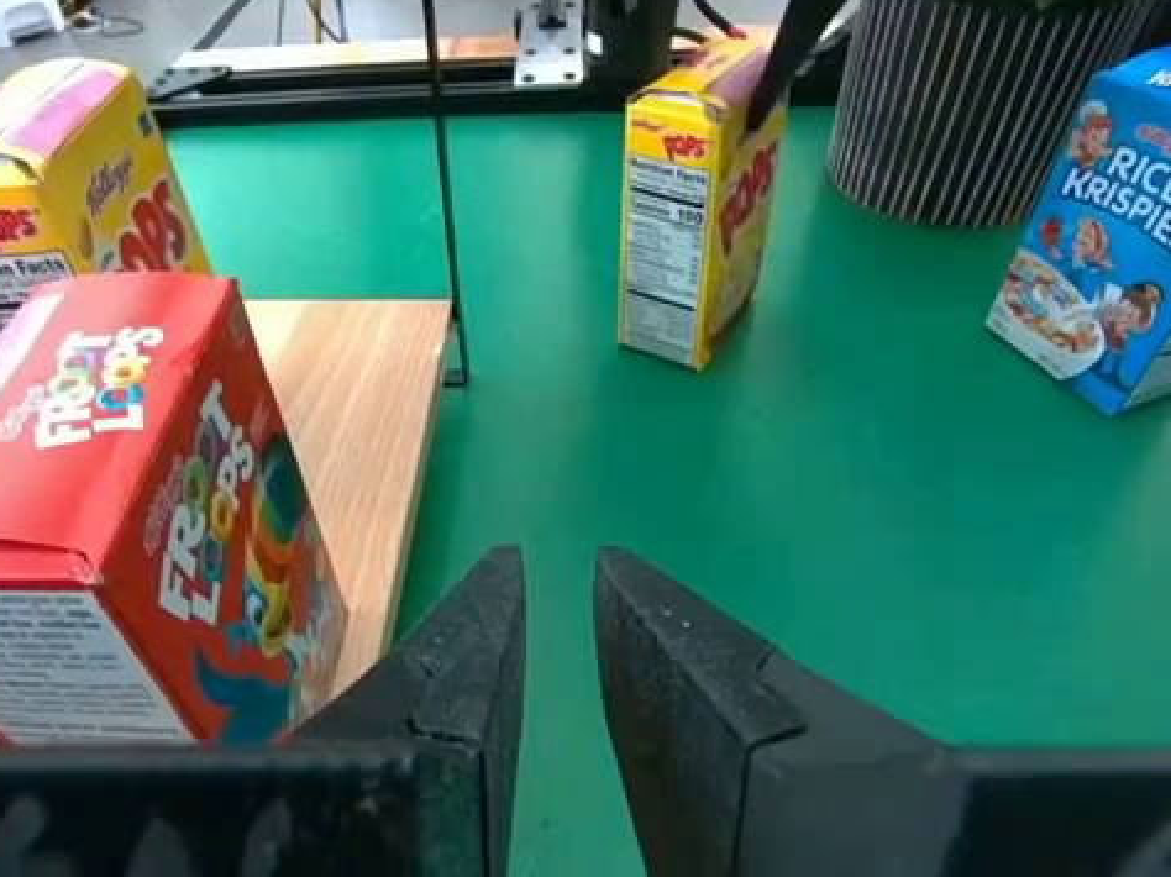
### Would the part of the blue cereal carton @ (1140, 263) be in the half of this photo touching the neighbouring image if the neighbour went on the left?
no

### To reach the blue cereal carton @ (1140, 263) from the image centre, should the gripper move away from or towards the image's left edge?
away from

